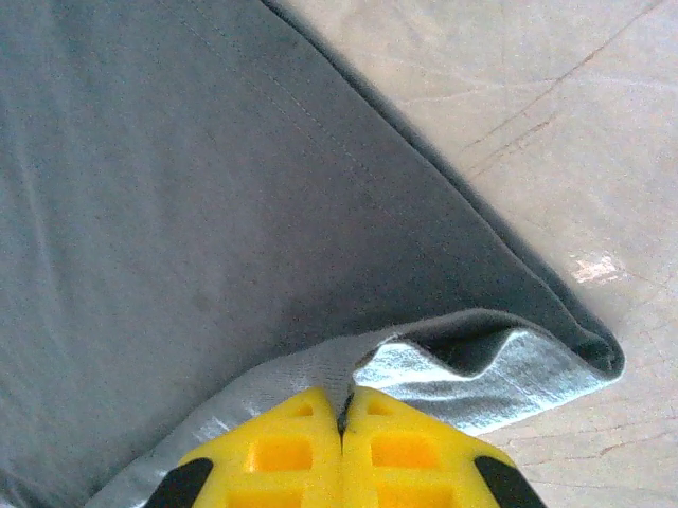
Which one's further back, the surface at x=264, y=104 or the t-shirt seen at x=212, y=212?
t-shirt seen at x=212, y=212
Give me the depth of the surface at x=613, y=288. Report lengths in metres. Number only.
0.130
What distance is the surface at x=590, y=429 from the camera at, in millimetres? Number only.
164
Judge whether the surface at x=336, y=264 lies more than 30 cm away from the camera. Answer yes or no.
no
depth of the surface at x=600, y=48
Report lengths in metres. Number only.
0.099
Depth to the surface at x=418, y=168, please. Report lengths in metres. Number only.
0.128
